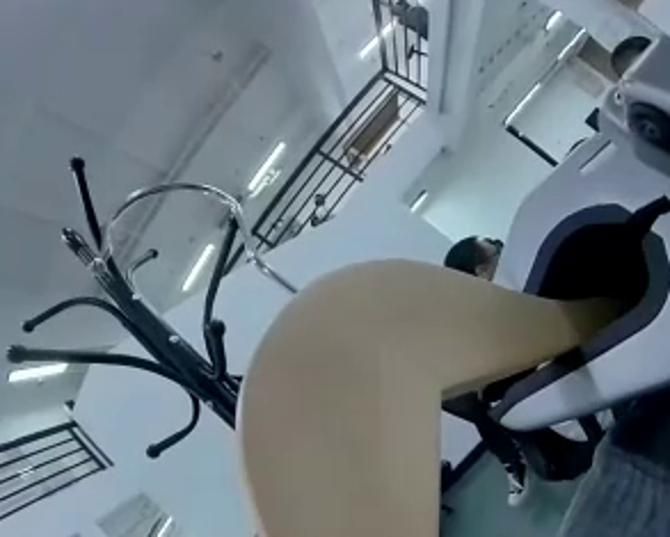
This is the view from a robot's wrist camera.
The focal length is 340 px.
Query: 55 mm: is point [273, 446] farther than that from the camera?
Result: Yes.
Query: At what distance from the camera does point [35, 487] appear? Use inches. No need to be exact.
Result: 86 in.
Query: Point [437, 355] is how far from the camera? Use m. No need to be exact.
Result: 0.10 m.
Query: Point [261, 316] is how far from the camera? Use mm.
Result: 2961 mm.
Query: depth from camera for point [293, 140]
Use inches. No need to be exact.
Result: 230 in.
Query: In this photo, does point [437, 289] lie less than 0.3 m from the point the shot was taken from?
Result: Yes.
